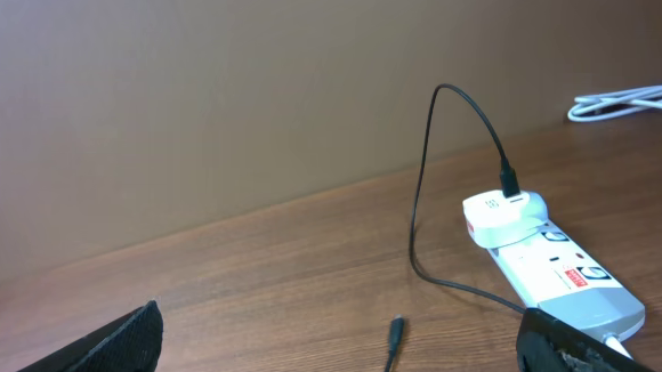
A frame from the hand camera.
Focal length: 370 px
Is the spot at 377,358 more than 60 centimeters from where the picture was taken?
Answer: no
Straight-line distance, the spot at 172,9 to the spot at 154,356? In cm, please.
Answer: 56.2
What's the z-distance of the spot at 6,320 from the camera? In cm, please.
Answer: 60.6
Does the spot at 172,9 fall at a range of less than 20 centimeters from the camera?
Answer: no
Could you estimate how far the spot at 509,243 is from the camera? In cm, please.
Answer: 32.8
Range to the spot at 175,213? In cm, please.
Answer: 68.2
